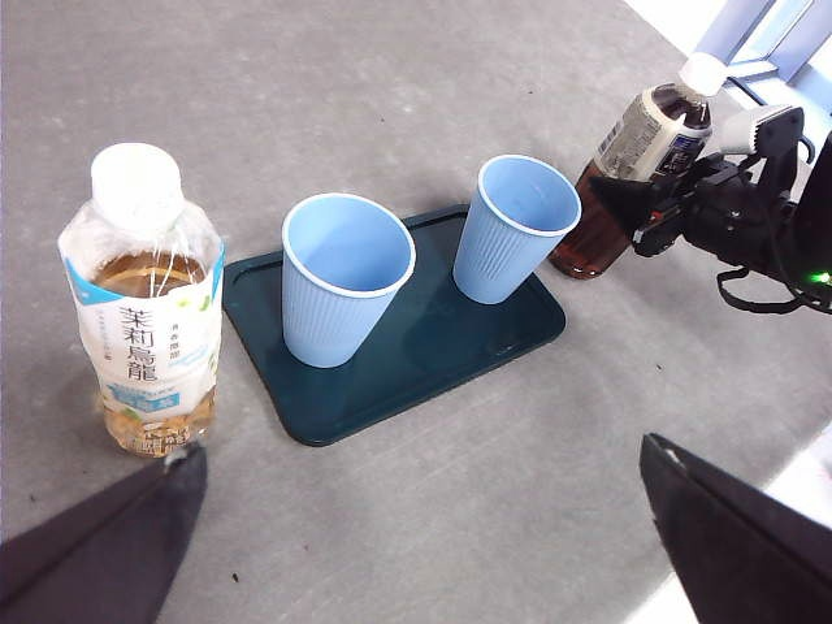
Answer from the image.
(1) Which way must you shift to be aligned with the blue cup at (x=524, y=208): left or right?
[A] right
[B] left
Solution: [A] right
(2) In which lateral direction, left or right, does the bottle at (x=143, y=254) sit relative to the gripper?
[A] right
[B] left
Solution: [B] left
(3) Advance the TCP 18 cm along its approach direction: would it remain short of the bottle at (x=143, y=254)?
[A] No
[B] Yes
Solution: [A] No
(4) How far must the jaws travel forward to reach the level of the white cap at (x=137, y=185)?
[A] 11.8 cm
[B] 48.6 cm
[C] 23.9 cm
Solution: [A] 11.8 cm
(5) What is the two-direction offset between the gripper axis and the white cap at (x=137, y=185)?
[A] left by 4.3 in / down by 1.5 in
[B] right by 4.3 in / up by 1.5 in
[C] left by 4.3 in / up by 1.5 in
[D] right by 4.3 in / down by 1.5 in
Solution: [C] left by 4.3 in / up by 1.5 in
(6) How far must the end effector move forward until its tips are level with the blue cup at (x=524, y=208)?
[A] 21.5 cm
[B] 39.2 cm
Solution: [B] 39.2 cm
